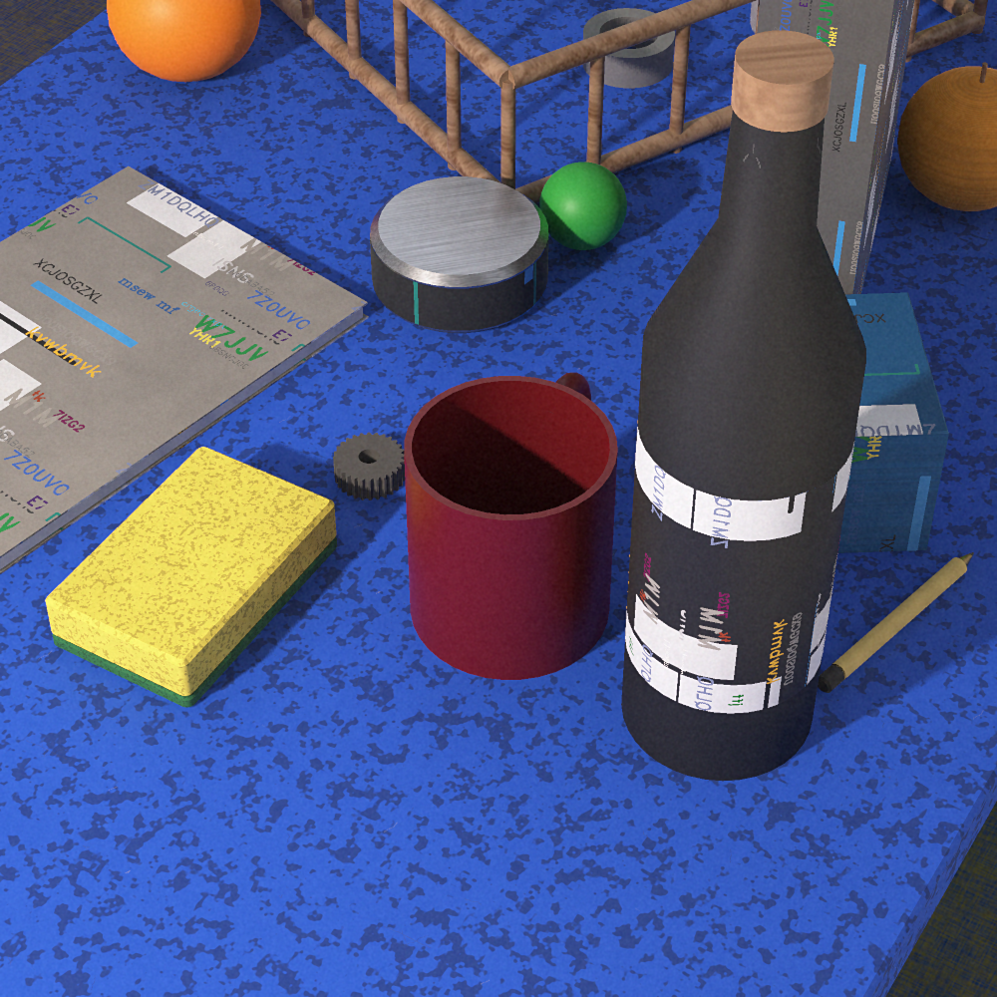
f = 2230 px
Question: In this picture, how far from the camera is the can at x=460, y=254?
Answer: 104 centimeters

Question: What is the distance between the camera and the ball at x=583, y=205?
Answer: 107 centimeters

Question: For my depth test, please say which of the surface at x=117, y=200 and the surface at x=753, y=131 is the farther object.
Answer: The surface at x=117, y=200

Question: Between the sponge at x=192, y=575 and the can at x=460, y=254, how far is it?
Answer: 23 centimeters

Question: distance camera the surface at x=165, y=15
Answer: 115 centimeters

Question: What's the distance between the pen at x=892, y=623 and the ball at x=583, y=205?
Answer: 28 centimeters

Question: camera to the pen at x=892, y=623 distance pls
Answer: 91 centimeters

